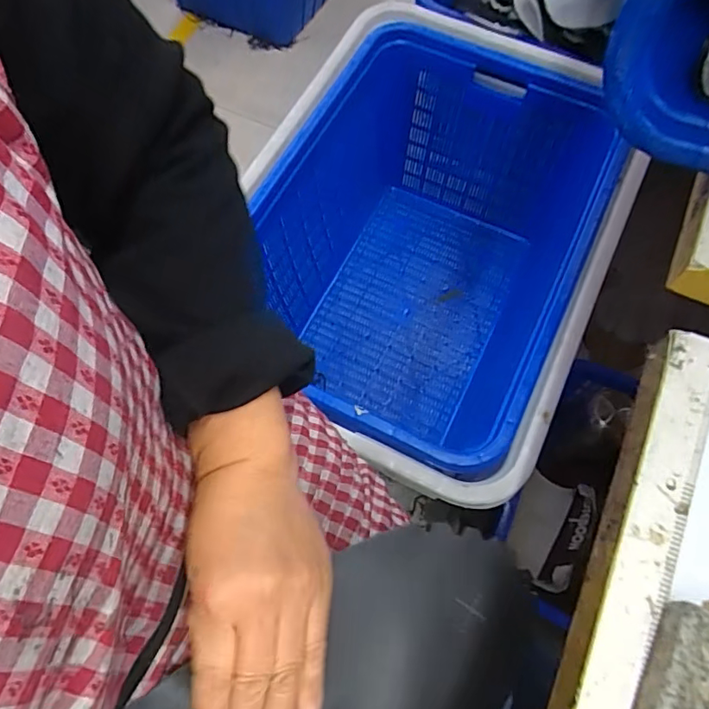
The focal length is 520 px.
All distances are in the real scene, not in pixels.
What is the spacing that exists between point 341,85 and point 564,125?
1.473 ft

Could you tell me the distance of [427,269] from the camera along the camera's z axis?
123.7 centimetres

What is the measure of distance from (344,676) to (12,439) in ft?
0.80

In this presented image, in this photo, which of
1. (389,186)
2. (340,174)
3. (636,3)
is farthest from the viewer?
(389,186)

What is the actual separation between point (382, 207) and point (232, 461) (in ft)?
3.56

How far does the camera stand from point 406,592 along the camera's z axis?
31.2cm

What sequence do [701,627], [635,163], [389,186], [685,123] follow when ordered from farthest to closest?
[389,186] → [635,163] → [685,123] → [701,627]

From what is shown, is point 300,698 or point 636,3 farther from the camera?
point 636,3

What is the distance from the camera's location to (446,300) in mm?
1205

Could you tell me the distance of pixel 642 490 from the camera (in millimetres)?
315

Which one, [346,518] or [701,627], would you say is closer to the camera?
[701,627]

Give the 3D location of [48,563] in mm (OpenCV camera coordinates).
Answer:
(-90, 62, 153)

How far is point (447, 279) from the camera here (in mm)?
1219

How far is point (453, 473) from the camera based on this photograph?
681mm

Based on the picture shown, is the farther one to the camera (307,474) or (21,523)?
(307,474)

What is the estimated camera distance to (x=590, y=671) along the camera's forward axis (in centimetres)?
27.9

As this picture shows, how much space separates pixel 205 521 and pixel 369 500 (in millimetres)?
170

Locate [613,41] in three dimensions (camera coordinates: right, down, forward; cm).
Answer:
(18.2, -21.9, 37.0)

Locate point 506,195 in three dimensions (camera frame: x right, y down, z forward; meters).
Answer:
(0.354, -0.369, 1.217)

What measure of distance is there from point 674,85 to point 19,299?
470 millimetres

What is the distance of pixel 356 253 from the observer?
1245mm

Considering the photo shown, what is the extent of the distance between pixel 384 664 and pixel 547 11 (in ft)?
3.65

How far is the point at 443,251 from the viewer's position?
4.126ft
